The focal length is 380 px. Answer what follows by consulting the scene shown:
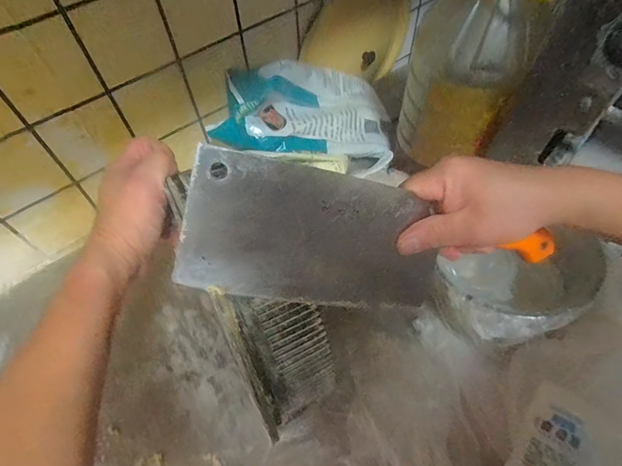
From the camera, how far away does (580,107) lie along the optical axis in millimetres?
372

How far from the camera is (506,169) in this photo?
25.6 cm

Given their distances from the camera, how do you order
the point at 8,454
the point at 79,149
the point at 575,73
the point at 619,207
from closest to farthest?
the point at 8,454 < the point at 619,207 < the point at 575,73 < the point at 79,149

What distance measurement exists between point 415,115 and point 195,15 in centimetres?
31.2

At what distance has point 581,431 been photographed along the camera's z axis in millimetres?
359

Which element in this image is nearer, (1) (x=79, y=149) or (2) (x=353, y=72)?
(1) (x=79, y=149)

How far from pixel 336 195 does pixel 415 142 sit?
0.33 m

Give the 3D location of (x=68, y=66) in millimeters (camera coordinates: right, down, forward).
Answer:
(-275, -189, 430)

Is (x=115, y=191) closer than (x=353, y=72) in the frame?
Yes

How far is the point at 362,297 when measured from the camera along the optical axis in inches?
11.21

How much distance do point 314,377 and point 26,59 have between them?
437 millimetres

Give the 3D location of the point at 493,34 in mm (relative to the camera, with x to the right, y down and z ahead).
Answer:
(193, -209, 400)

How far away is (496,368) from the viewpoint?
1.429 feet

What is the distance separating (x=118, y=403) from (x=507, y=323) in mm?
457

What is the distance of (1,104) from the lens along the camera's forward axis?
1.351ft

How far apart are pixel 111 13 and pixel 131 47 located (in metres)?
0.04

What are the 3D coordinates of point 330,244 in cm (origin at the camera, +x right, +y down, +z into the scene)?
(1.4, 0.8, 26.4)

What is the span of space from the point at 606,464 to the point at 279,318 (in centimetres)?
34.7

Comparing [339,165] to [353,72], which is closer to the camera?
[339,165]

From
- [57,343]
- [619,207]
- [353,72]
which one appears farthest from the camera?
[353,72]

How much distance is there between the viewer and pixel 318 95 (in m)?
0.62

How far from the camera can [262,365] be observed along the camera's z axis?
27.2 centimetres

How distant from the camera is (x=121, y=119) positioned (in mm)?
508
